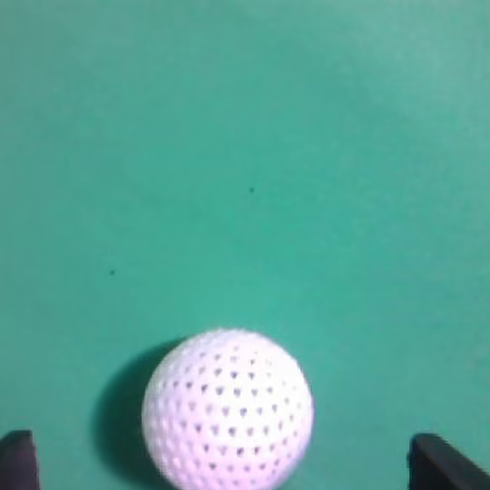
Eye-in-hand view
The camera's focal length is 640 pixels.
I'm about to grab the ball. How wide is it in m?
0.038 metres

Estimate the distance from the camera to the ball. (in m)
0.135 metres

